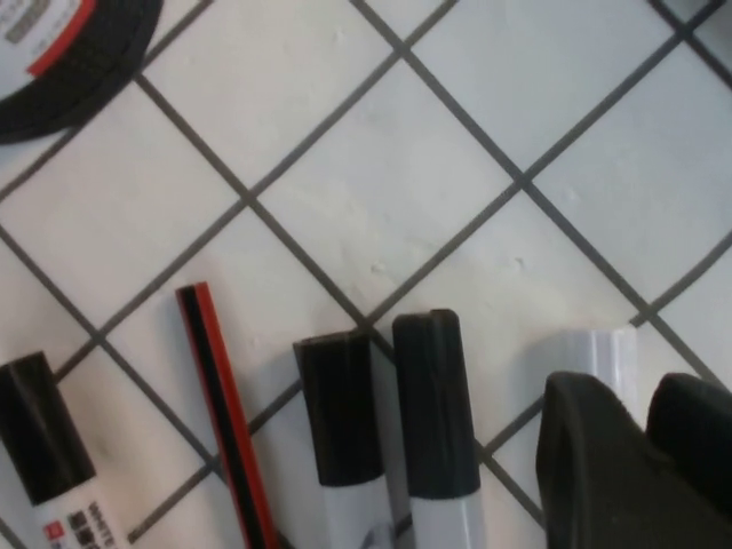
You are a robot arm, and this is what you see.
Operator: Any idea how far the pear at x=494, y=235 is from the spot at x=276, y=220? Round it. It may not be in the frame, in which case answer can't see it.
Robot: can't see it
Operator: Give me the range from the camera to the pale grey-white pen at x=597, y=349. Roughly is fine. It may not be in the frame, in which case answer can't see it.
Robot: 141 millimeters.
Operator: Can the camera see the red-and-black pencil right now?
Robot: Yes.
